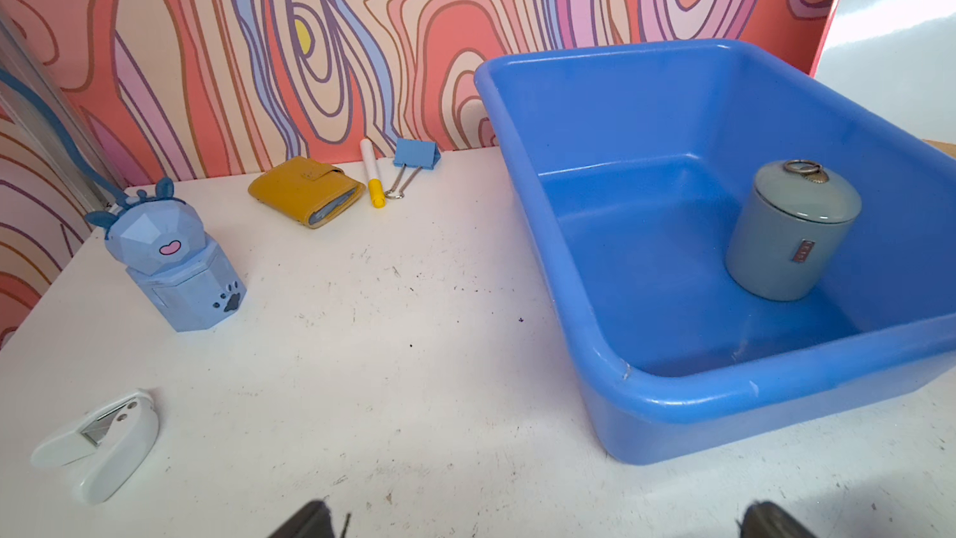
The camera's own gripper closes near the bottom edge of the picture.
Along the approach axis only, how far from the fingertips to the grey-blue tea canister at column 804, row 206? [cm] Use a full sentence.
Measured along the approach axis, the fingertips are short of the grey-blue tea canister at column 804, row 206 by 25.0 centimeters.

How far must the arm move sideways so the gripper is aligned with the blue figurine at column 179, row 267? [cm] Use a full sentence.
The arm's lateral step to align the jaws with the blue figurine at column 179, row 267 is 27.2 centimeters left.

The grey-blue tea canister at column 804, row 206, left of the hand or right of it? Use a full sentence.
With the gripper as reference, the grey-blue tea canister at column 804, row 206 sits to the right.

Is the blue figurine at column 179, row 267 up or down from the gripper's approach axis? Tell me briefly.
It's down in the gripper's frame.

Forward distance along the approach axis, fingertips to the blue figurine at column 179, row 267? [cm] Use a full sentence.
The along-axis distance from the fingertips to the blue figurine at column 179, row 267 works out to 23.3 centimeters.

